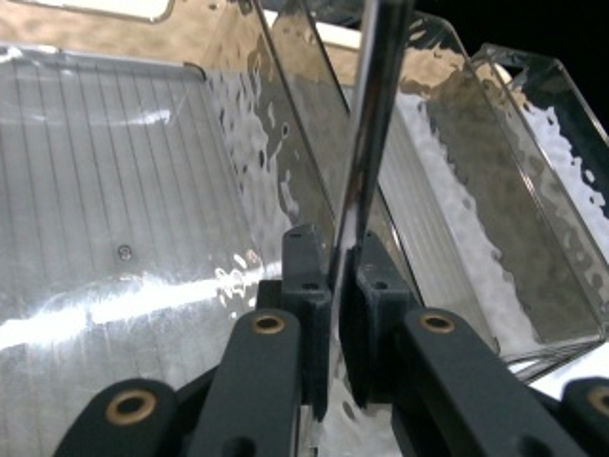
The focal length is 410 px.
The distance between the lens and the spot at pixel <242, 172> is 250mm.
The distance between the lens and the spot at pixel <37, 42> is 225mm.
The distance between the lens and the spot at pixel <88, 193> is 207mm.
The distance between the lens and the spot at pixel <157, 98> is 252mm.
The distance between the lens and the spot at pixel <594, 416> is 52mm.
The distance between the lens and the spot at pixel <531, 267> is 297mm.
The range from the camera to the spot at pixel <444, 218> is 352mm.
